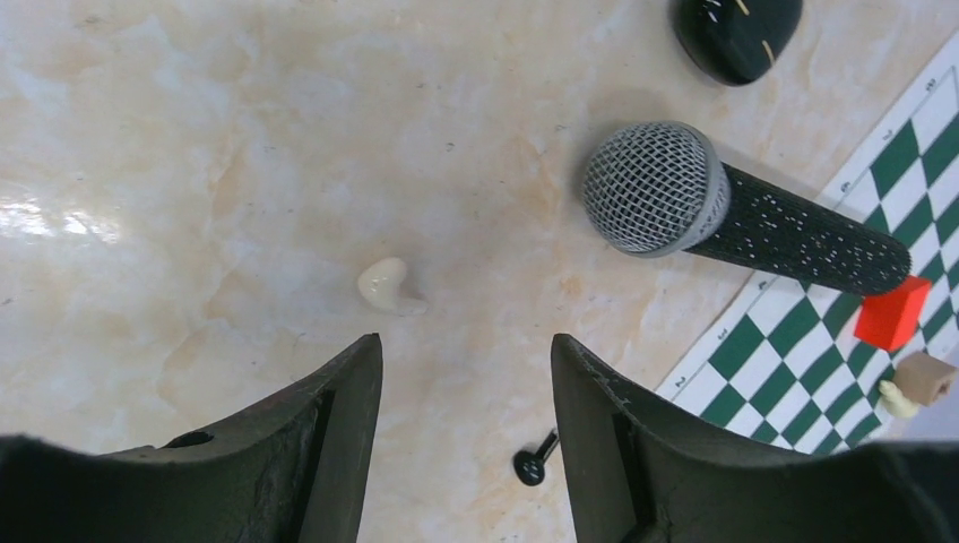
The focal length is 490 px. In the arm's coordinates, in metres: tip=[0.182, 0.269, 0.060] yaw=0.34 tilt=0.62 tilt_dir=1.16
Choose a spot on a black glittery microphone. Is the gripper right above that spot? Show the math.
Black glittery microphone: pixel (671, 200)
Spot straight below the gripper: (412, 280)
Gap right in the picture: about 0.076 m
Gap up in the picture: about 0.036 m
Picture right, in the arm's axes = (cos(yaw), sin(yaw)) = (cos(0.34), sin(0.34)) = (0.943, 0.333)
Picture up, in the arm's axes = (-sin(yaw), cos(yaw)) = (-0.333, 0.943)
Move = gap right * picture right + gap up * picture up = 0.076 * (0.943, 0.333) + 0.036 * (-0.333, 0.943) = (0.060, 0.059) m
Goal = tip + move = (0.182, 0.269) + (0.060, 0.059) = (0.242, 0.328) m
Distance to move = sqrt(0.060^2 + 0.059^2) = 0.084 m
Lined up (within 0.02 m)? 0.084 >= 0.02, so no
